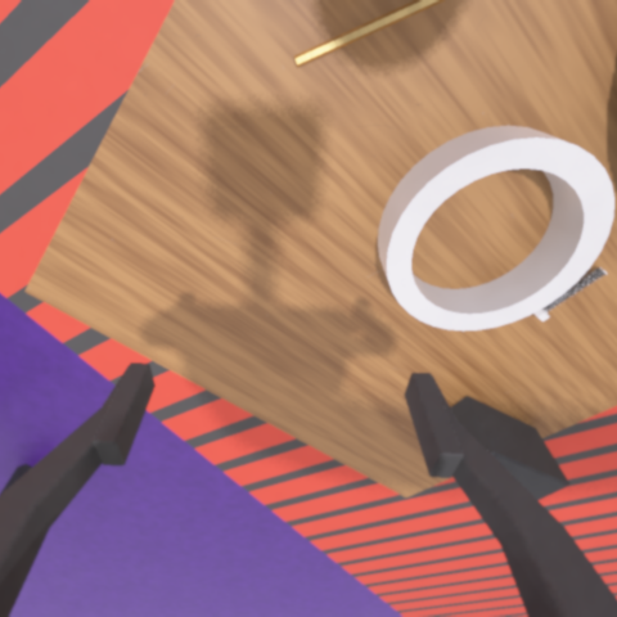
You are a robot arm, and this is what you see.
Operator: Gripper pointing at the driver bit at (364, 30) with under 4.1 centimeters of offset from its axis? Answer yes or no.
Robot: No.
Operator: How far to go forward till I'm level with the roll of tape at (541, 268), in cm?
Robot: About 8.1 centimeters.
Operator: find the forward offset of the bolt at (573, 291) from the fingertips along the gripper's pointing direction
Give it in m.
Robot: About 0.087 meters.
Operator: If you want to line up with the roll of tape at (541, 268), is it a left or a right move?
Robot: Right.
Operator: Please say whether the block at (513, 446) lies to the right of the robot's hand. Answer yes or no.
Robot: Yes.
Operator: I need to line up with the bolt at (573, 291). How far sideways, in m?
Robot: Right: 0.163 meters.
